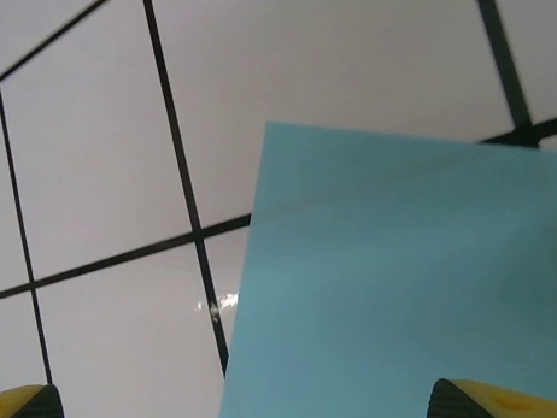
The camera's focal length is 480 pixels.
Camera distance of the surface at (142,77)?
Depth: 174 millimetres.
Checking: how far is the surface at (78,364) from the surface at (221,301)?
I'd say 82 millimetres.
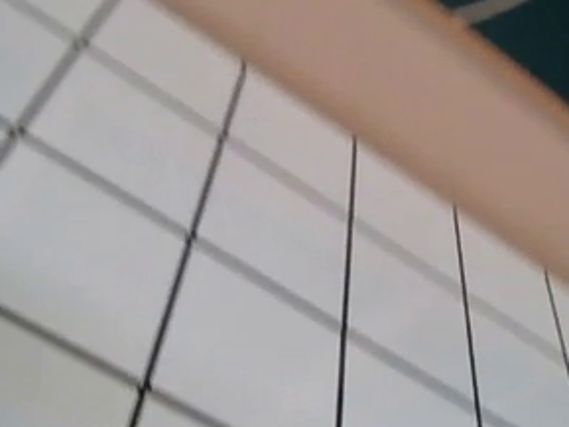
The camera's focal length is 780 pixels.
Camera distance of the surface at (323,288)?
Depth: 441 millimetres.
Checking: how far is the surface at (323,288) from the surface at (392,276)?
I'd say 69 millimetres.
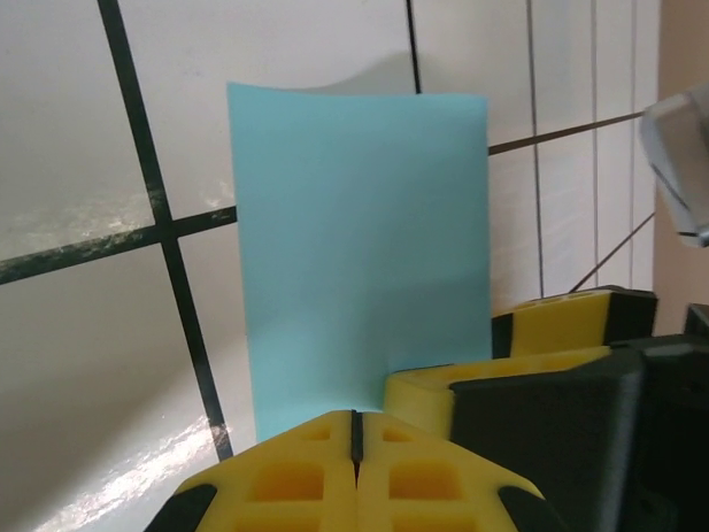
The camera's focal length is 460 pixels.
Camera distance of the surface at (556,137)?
Depth: 256 millimetres.
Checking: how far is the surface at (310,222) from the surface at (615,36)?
I'd say 315 millimetres.
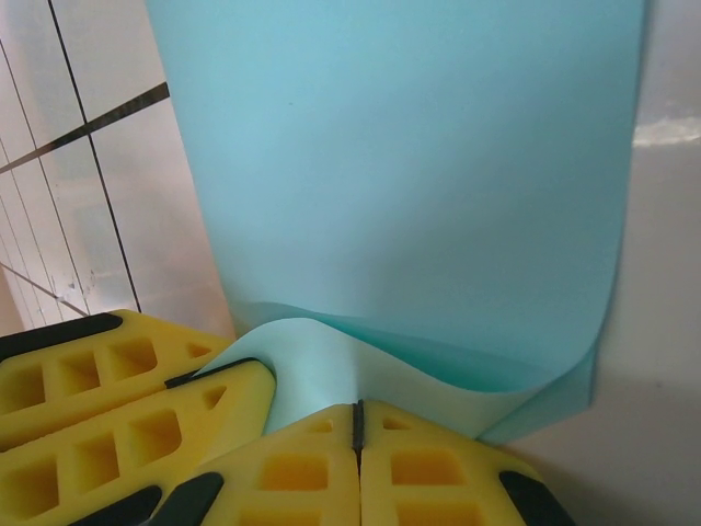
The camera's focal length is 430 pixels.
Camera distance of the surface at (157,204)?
Depth: 143 millimetres.
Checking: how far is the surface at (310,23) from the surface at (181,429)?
I'd say 84 millimetres.
